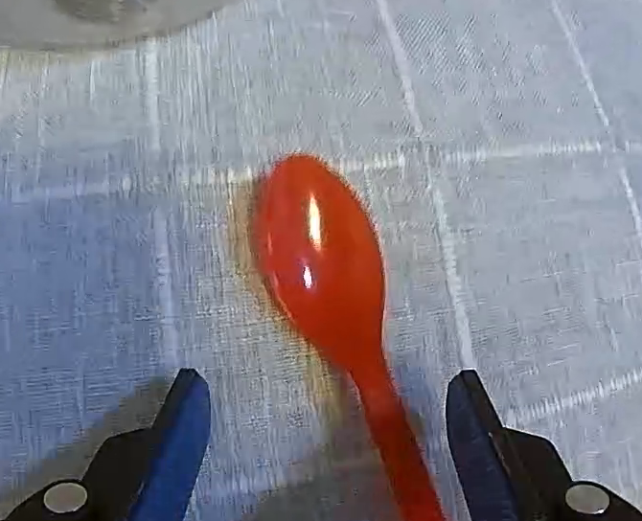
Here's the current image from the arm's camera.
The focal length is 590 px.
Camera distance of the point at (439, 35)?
6.5 in or so.
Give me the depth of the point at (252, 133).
The point at (252, 133) sits about 5.5 in away.
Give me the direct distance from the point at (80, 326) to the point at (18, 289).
About 0.6 in apart.
